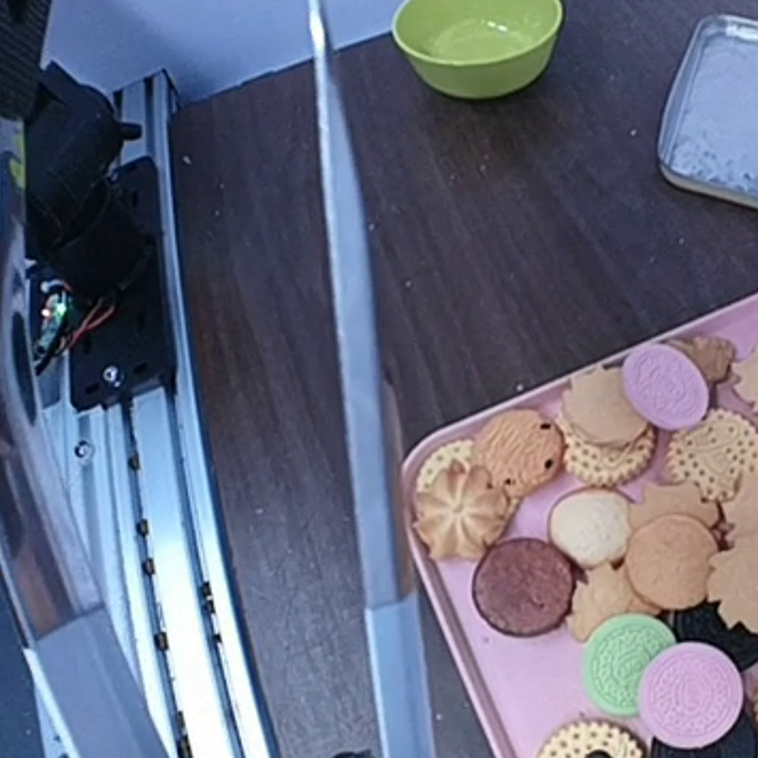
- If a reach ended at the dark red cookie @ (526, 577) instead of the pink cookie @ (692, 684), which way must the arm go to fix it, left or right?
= right
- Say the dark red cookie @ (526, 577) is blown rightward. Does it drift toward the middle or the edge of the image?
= the edge
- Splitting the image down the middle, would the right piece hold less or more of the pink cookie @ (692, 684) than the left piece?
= more
